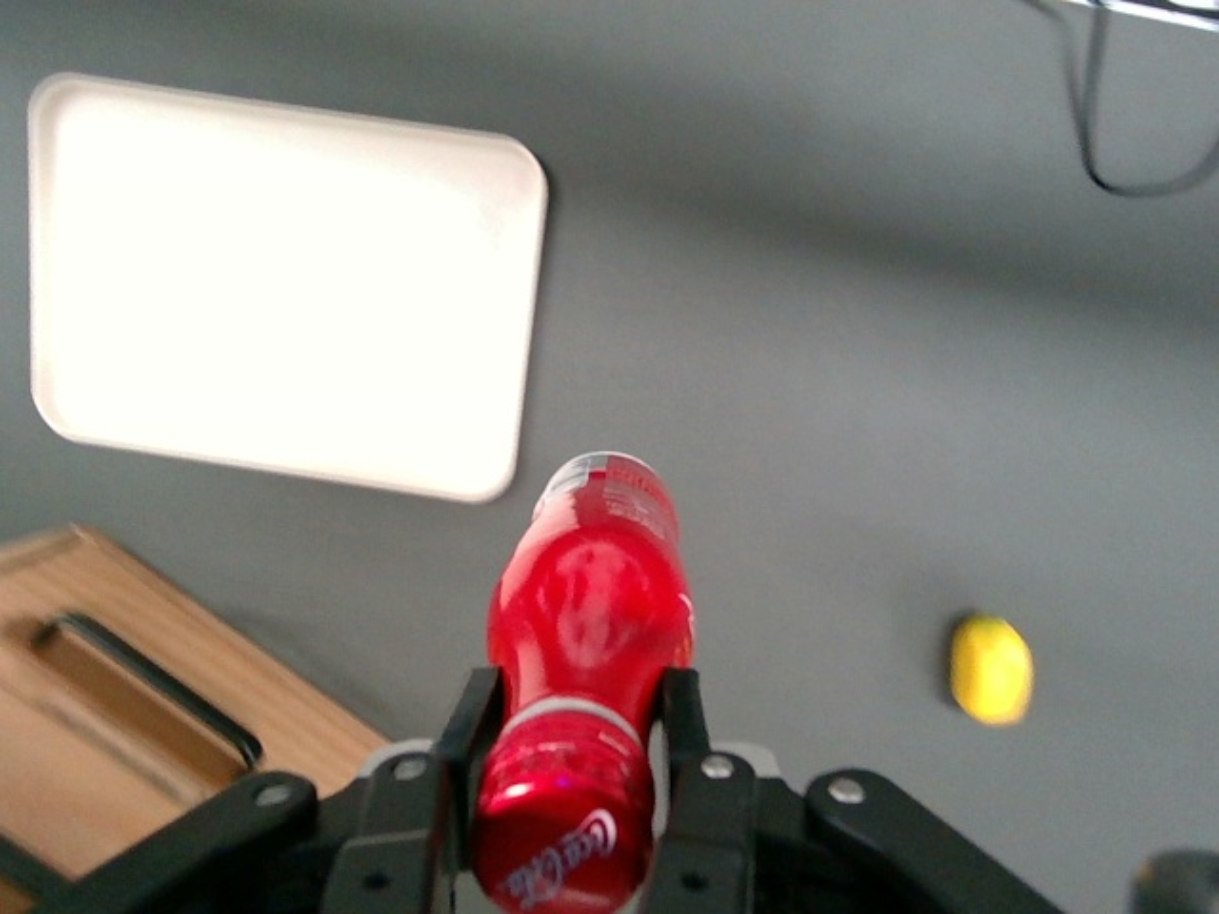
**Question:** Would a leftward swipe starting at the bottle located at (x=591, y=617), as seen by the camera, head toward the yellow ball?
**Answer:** No.

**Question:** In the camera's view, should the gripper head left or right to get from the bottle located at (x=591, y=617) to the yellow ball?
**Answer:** Right.

